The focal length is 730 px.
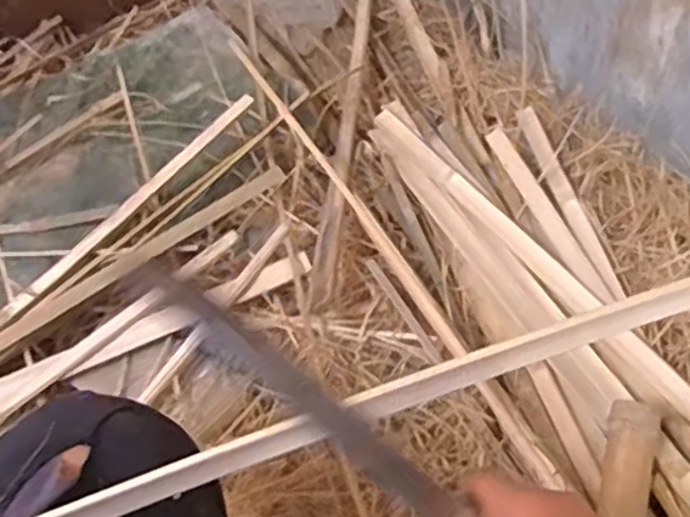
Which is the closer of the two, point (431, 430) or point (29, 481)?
point (29, 481)

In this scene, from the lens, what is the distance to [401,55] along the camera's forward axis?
46.71 inches

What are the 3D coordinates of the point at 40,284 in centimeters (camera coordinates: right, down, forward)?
(-34.2, 3.3, 87.2)

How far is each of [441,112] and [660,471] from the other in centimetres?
59.6

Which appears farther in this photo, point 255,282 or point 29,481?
point 255,282

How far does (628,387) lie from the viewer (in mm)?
693

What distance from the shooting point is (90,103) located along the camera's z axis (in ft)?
3.350

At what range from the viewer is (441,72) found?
107.6 cm

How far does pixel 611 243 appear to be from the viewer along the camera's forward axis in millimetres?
831

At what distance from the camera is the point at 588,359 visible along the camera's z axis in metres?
0.722

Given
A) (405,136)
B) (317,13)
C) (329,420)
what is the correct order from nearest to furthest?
(329,420), (405,136), (317,13)

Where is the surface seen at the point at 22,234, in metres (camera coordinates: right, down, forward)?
(-0.375, -0.024, 0.912)

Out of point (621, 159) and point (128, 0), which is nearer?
point (621, 159)

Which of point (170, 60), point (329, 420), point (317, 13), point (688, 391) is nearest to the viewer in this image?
point (329, 420)

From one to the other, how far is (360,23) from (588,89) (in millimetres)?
397

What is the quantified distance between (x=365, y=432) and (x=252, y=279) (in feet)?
1.602

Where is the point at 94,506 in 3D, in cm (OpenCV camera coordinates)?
(-13.9, 13.9, 41.0)

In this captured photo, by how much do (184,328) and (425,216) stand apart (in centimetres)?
31.7

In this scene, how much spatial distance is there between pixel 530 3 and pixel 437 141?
23.0 cm

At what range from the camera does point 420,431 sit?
0.735 metres

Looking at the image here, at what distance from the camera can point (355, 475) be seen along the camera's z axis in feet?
2.311

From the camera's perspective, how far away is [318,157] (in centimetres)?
94.9

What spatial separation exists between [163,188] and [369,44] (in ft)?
1.399
